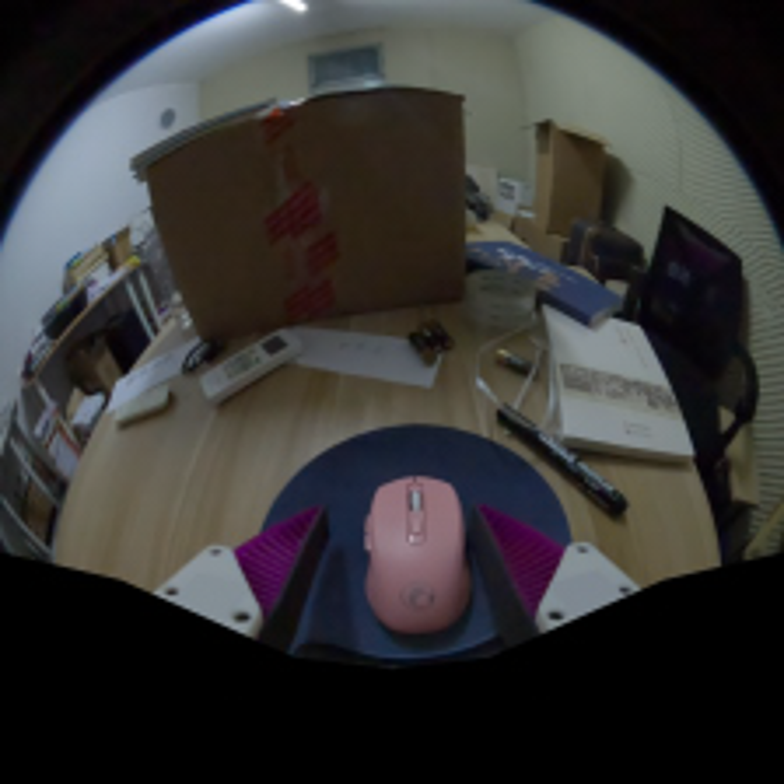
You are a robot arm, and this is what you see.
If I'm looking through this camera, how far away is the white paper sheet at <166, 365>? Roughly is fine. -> I'd estimate 0.39 m.
